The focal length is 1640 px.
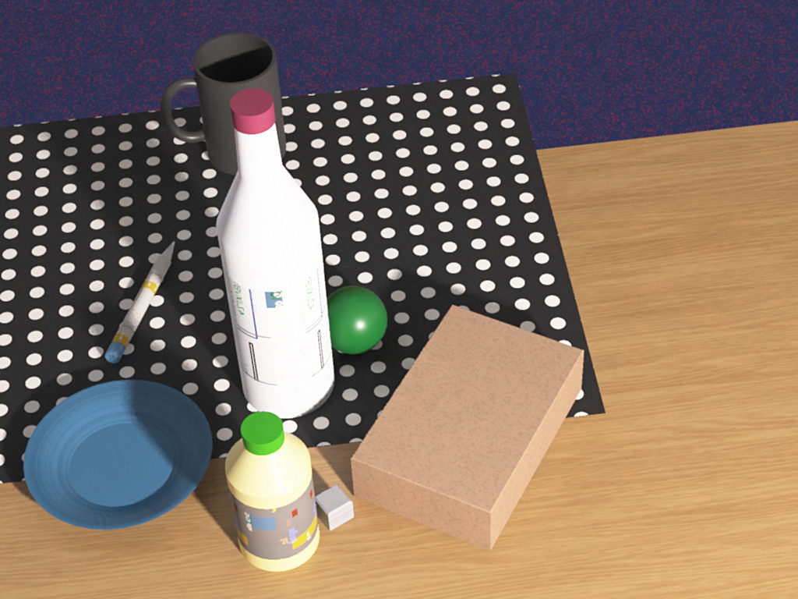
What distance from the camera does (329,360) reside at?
1.321 metres

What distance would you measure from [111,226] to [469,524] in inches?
18.69

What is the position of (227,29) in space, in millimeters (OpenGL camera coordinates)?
(-285, 449, -2725)

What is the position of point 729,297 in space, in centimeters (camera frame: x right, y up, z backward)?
(28.4, 0.2, -140.5)

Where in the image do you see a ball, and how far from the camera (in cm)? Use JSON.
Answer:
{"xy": [355, 319], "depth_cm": 133.5}

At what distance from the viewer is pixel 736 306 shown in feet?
4.585

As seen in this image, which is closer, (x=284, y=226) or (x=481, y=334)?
(x=284, y=226)

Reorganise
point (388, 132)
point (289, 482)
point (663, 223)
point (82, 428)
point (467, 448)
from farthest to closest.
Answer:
point (388, 132), point (663, 223), point (82, 428), point (467, 448), point (289, 482)

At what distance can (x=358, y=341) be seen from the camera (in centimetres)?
134.1

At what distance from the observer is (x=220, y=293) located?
56.24 inches

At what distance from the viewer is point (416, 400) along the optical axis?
1274 mm

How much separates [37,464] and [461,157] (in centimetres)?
50.0

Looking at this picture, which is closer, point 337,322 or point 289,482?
point 289,482

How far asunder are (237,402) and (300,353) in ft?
0.313

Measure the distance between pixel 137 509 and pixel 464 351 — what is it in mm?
285

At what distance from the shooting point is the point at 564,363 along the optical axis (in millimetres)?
1294

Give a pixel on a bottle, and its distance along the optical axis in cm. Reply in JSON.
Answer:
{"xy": [273, 271], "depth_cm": 120.6}

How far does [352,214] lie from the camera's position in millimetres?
1490

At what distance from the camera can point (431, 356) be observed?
4.278ft
